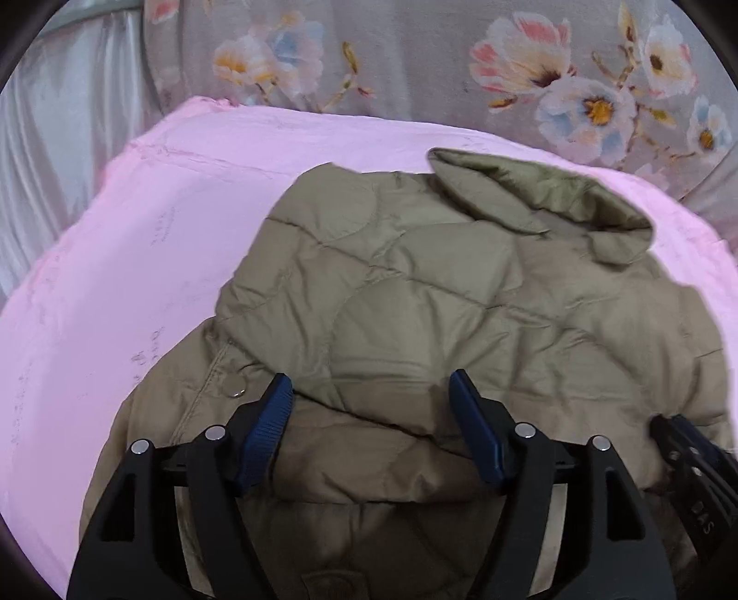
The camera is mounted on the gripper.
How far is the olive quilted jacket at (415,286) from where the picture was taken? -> I'd estimate 14.5 centimeters.
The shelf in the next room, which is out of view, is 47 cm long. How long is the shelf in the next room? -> 47 cm
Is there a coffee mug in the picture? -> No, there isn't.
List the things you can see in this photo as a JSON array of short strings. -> ["olive quilted jacket", "pink surface", "grey floral fabric", "pale grey curtain-like fabric", "black gripper fingers with blue pads"]
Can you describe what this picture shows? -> A folded olive-coloured quilted garment lies on a pink surface in front of a floral fabric, with a black two-fingered gripper reaching in from the bottom.
